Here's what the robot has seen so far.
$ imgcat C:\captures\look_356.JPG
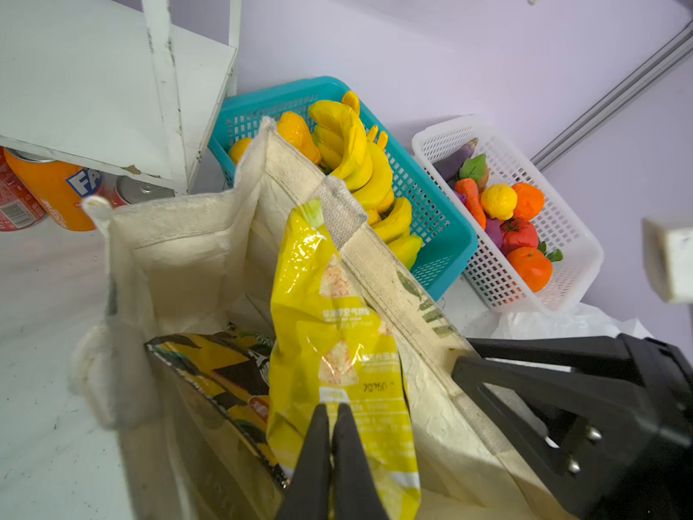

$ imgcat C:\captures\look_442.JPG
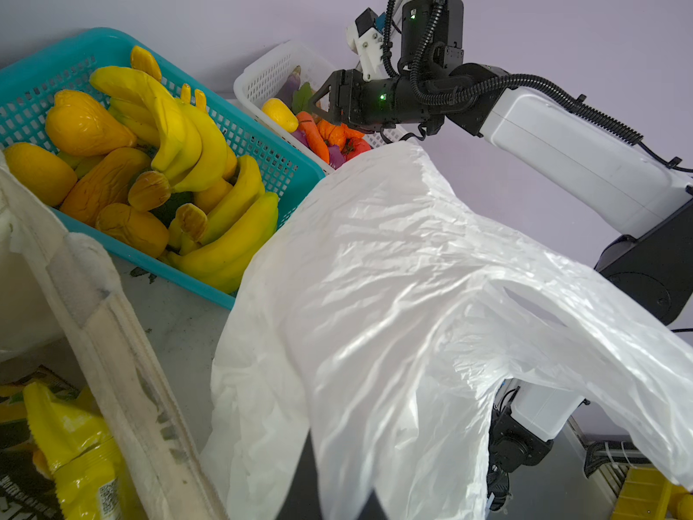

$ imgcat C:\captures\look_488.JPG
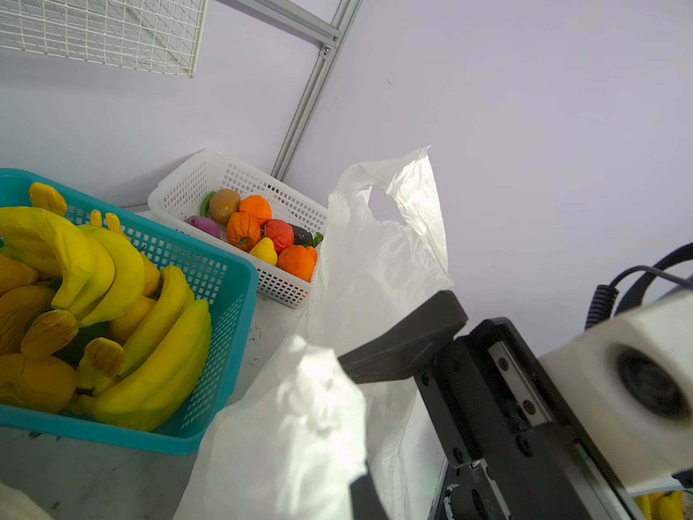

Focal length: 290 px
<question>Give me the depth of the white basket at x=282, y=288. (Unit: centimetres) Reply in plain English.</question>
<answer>Around 54.6 cm.</answer>
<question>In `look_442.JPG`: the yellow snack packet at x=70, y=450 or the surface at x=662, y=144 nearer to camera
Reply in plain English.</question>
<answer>The yellow snack packet at x=70, y=450, by the look of it.</answer>
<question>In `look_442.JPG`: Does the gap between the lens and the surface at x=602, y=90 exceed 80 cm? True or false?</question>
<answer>False</answer>
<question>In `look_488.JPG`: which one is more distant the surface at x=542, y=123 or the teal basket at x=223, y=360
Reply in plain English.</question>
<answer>The surface at x=542, y=123 is the farther one.</answer>
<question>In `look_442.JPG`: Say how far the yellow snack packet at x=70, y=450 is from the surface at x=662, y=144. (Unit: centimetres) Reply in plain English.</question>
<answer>78.9 cm or so.</answer>
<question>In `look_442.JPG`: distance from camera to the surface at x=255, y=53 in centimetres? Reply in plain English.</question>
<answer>I'd say 55.8 cm.</answer>
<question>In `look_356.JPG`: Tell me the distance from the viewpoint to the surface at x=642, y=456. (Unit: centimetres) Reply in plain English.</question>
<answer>Its depth is about 12.7 cm.</answer>
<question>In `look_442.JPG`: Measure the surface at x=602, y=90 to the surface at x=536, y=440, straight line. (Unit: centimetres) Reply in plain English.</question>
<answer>Roughly 53.0 cm.</answer>
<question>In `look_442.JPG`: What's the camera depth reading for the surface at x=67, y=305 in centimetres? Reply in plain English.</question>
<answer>Somewhere near 14.9 cm.</answer>
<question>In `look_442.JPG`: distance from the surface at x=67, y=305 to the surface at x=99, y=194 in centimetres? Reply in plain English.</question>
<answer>Looks like 24.8 cm.</answer>
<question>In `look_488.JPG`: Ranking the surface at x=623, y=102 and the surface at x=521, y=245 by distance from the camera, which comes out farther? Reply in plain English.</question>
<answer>That would be the surface at x=521, y=245.</answer>
